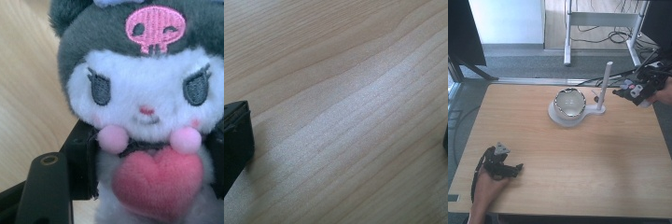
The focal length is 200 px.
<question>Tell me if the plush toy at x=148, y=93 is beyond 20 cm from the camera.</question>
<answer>Nope.</answer>
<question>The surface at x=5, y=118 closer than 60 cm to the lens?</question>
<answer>Yep.</answer>
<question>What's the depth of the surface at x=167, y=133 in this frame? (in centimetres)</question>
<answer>7.3 cm.</answer>
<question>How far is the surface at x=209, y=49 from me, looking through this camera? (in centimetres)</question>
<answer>6.3 cm.</answer>
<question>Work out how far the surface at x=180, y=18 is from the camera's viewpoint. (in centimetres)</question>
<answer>6.1 cm.</answer>
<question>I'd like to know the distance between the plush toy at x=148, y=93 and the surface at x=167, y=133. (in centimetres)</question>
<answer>1.7 cm.</answer>
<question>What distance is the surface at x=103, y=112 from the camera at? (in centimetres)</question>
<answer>7.6 cm.</answer>
